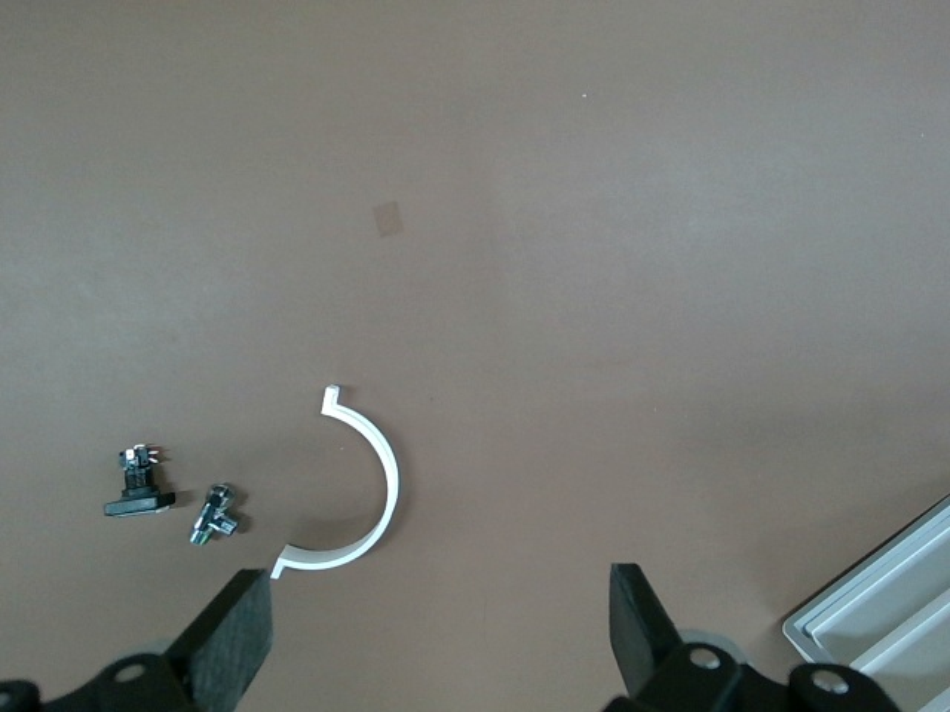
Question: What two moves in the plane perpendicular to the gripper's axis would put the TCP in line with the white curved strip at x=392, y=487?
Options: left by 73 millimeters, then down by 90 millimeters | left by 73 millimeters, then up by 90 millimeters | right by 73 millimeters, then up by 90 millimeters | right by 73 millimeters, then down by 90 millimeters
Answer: left by 73 millimeters, then down by 90 millimeters

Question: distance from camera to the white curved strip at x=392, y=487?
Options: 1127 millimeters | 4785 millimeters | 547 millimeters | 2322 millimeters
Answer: 547 millimeters

